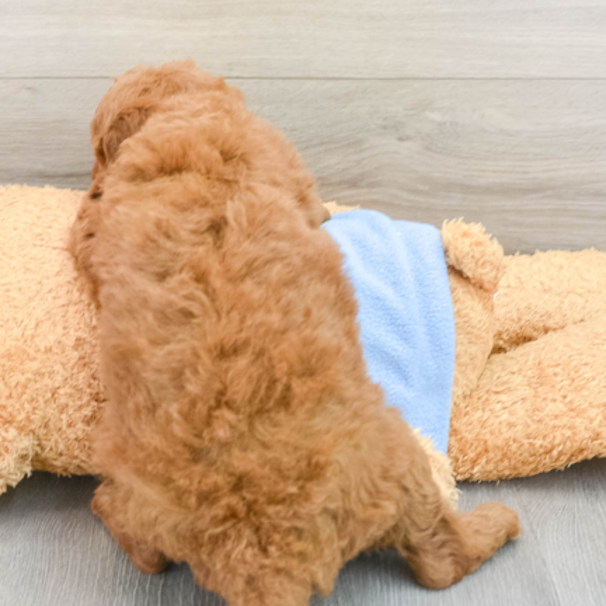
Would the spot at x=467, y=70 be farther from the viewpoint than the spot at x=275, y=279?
Yes

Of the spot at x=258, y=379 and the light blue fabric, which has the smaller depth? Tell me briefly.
The spot at x=258, y=379 is closest.

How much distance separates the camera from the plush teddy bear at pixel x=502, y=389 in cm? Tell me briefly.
Somewhere near 85.8 centimeters.

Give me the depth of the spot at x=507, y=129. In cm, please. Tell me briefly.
That's 93.8 centimeters.

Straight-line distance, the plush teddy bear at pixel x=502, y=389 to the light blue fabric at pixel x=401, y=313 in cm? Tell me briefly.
12.7 centimeters

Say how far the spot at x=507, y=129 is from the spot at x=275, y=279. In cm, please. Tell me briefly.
The distance is about 34.0 centimeters.

